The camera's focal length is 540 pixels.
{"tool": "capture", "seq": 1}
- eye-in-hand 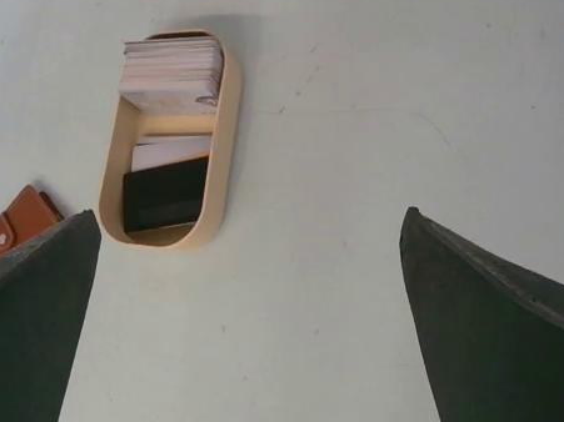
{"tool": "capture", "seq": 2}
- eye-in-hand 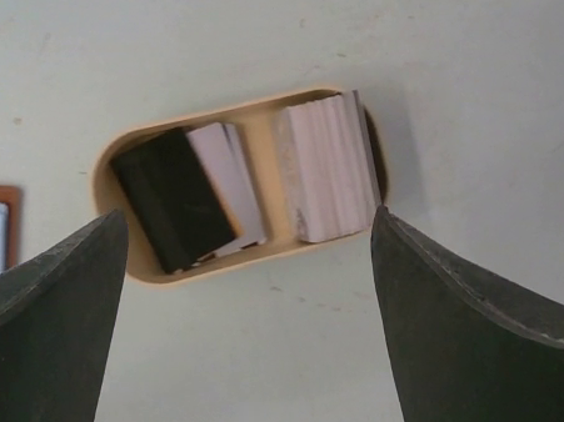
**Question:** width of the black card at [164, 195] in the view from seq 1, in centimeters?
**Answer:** 5.4 centimetres

